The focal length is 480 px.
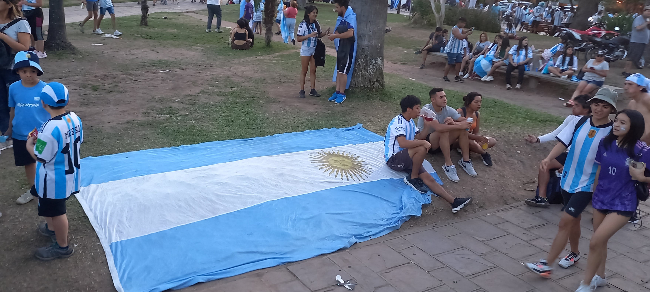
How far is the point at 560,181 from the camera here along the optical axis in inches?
161

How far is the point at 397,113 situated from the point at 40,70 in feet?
17.5

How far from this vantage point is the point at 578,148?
3.80 m

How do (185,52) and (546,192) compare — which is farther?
(185,52)

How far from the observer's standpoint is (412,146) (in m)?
5.15

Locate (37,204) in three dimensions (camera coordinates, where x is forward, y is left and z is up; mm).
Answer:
(4258, 2559, -519)

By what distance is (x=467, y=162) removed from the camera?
19.5 ft

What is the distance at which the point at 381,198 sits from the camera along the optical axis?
5.14 m

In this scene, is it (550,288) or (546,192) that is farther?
(546,192)

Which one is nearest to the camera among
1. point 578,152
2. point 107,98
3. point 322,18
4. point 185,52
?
point 578,152

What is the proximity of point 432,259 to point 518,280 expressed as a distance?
0.69 metres

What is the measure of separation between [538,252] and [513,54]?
810cm

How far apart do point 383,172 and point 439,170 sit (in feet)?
2.50

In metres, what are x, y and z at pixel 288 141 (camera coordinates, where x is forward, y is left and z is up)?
(6.34, 0.48, 0.05)

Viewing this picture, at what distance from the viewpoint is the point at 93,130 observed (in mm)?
6084

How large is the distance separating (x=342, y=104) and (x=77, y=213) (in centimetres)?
504

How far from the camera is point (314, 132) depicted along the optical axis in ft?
22.4

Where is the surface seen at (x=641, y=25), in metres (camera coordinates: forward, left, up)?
(13.16, -8.50, 3.24)

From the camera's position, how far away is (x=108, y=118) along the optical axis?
6549 millimetres

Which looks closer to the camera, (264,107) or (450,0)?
(264,107)

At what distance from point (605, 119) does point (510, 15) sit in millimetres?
26537

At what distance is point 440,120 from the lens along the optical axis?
579 cm

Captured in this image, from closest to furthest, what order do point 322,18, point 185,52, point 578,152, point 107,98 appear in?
point 578,152 → point 107,98 → point 185,52 → point 322,18
